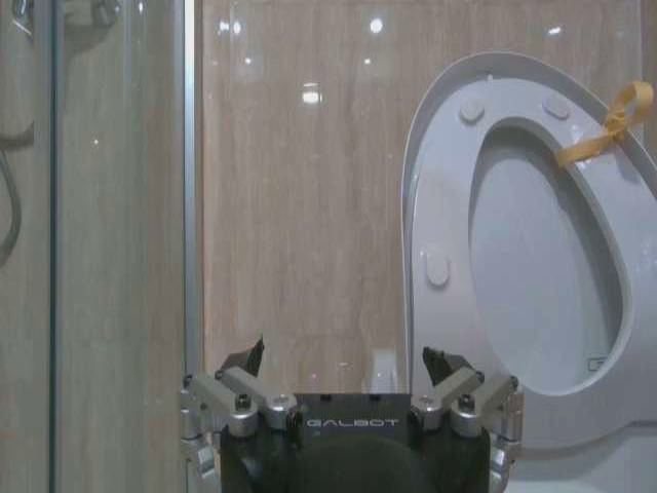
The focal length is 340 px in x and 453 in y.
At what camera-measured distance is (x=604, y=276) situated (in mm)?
491

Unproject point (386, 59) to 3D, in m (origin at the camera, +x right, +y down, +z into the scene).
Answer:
(0.122, -0.327, 0.737)

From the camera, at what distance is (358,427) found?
0.111 meters

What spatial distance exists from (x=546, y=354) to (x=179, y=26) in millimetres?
849

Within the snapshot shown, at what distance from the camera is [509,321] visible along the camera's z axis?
498 millimetres

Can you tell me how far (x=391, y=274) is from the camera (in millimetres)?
700

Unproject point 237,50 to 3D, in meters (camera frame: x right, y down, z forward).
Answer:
(-0.208, -0.338, 0.730)

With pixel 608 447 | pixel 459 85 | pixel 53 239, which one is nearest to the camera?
pixel 53 239

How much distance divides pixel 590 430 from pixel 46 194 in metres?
0.670

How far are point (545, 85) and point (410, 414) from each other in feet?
1.972

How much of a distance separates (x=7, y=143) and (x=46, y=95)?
57.3 cm

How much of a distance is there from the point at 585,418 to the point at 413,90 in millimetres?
550

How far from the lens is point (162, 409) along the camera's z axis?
661mm

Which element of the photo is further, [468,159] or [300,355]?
[300,355]

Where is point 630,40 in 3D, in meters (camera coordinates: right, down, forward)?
(0.676, -0.363, 0.742)

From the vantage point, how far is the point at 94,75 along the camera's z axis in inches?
28.62

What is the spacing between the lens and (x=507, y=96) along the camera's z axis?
529 millimetres

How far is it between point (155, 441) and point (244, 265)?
30.4cm

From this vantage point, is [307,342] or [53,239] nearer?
[53,239]

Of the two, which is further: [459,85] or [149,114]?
[149,114]

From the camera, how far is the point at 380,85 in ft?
2.403

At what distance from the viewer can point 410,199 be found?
1.546ft

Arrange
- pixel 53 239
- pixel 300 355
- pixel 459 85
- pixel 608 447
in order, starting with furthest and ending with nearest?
pixel 300 355 → pixel 459 85 → pixel 608 447 → pixel 53 239
